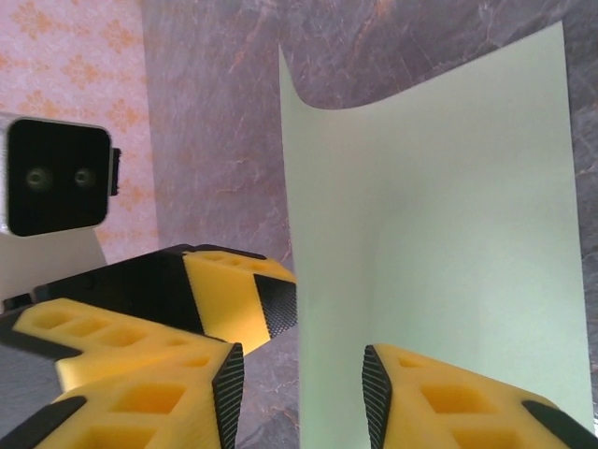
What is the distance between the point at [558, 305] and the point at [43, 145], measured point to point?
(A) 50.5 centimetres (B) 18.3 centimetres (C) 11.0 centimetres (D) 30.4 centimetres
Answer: (B)
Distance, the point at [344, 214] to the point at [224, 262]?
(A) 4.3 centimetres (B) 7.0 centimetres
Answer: (B)
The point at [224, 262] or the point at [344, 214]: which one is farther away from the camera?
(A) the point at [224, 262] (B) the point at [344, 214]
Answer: (B)
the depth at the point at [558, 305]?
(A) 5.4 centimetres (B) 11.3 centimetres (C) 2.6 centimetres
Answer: (B)
